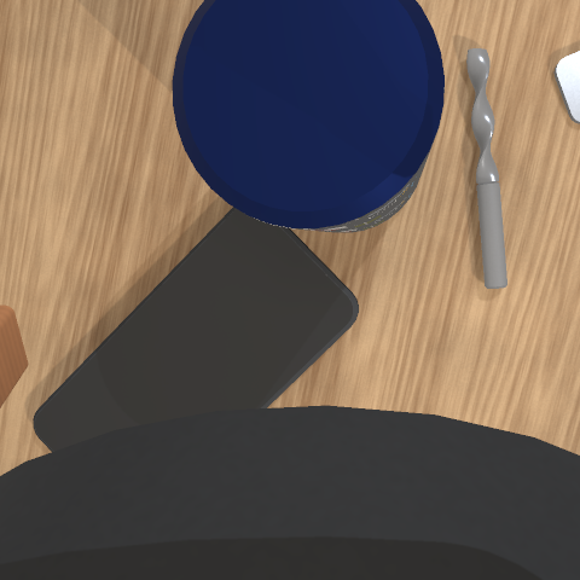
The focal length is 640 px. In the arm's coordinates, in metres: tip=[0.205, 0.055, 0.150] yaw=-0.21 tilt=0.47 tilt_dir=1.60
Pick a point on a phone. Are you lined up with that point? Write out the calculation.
Phone: at (207, 336)
Where the gripper would land: (366, 280)
Gap right in the image ≈ -0.067 m
Gap up in the image ≈ -0.026 m
Image right, in the arm's axes = (cos(yaw), sin(yaw)) = (cos(-0.21), sin(-0.21)) = (0.978, -0.208)
Image up, in the arm's axes = (-sin(yaw), cos(yaw)) = (0.208, 0.978)
Move = gap right × image right + gap up × image up = -0.067 × (0.978, -0.208) + (-0.026) × (0.208, 0.978) = (-0.071, -0.011) m
New position = tip + move = (0.205, 0.055) + (-0.071, -0.011) = (0.134, 0.044) m
Length of the move = √((-0.071)² + (-0.011)²) = 0.072 m
Lined up (within 0.02 m)? 0.072 ≥ 0.02, so no
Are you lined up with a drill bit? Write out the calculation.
Drill bit: at (487, 175)
Where the gripper would land: (366, 280)
Gap right in the image ≈ 0.048 m
Gap up in the image ≈ 0.045 m
Image right, in the arm's axes = (cos(yaw), sin(yaw)) = (cos(-0.21), sin(-0.21)) = (0.978, -0.208)
Image up, in the arm's axes = (-sin(yaw), cos(yaw)) = (0.208, 0.978)
Move = gap right × image right + gap up × image up = 0.048 × (0.978, -0.208) + 0.045 × (0.208, 0.978) = (0.056, 0.034) m
New position = tip + move = (0.205, 0.055) + (0.056, 0.034) = (0.261, 0.089) m
Length of the move = √(0.056² + 0.034²) = 0.066 m
Lined up (within 0.02 m)? 0.066 ≥ 0.02, so no
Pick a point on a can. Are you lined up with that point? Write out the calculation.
Can: at (309, 106)
Where the gripper would land: (366, 280)
Gap right in the image ≈ -0.008 m
Gap up in the image ≈ 0.049 m
Image right, in the arm's axes = (cos(yaw), sin(yaw)) = (cos(-0.21), sin(-0.21)) = (0.978, -0.208)
Image up, in the arm's axes = (-sin(yaw), cos(yaw)) = (0.208, 0.978)
Move = gap right × image right + gap up × image up = -0.008 × (0.978, -0.208) + 0.049 × (0.208, 0.978) = (0.002, 0.050) m
New position = tip + move = (0.205, 0.055) + (0.002, 0.050) = (0.207, 0.105) m
Length of the move = √(0.002² + 0.050²) = 0.050 m
Lined up (within 0.02 m)? 0.050 ≥ 0.02, so no
